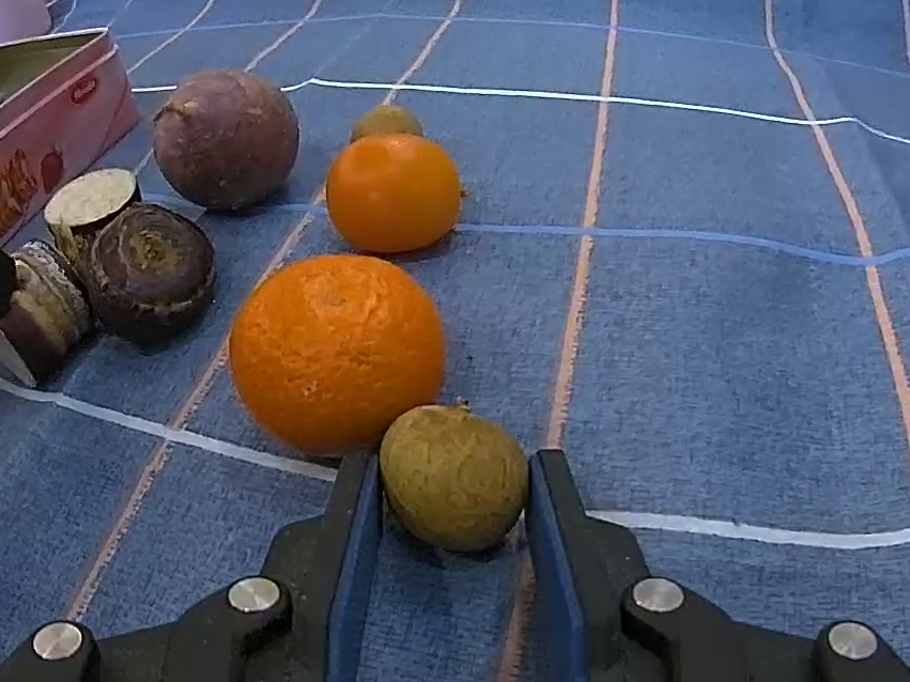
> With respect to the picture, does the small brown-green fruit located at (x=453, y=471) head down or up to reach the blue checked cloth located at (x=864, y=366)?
up
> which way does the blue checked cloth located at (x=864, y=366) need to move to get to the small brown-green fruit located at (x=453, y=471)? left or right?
left
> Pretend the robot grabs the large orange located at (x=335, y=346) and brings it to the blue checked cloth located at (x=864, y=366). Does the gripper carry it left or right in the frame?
right
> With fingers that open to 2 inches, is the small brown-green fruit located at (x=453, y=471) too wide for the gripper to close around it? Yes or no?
no
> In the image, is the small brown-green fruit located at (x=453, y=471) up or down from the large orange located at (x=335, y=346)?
down
